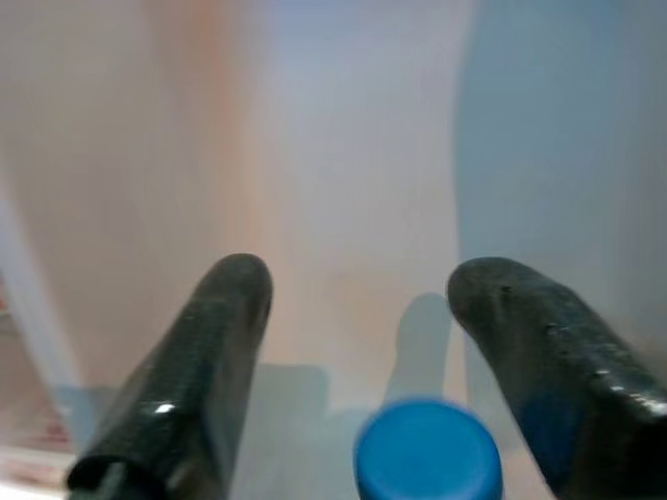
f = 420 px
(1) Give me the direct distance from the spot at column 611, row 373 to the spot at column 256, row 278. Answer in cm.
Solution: Close to 6.0cm.
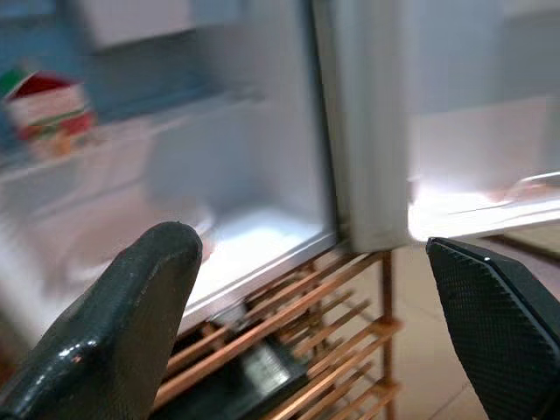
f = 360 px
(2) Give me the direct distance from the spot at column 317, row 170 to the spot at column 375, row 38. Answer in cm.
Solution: Close to 17.1cm.
